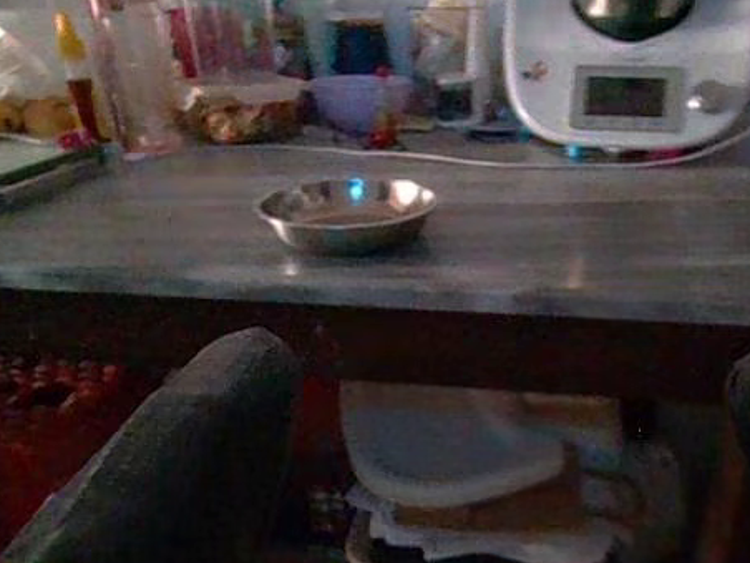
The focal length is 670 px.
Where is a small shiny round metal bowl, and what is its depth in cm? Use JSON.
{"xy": [345, 211], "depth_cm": 54.3}
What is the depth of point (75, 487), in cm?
6.3
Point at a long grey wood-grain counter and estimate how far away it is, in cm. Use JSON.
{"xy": [596, 248], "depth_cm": 48.8}
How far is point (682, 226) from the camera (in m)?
0.534
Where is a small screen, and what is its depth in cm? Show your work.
Pixel: (626, 97)
Endpoints: (586, 95), (664, 98)
Size in the image = √((664 − 586)² + (98 − 95)²) = 78 px
True size ≈ 8.4 cm
Depth = focal length × true size ÷ size in the image = 670 × 8.4 ÷ 78 = 72.2 cm
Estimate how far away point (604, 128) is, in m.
0.735
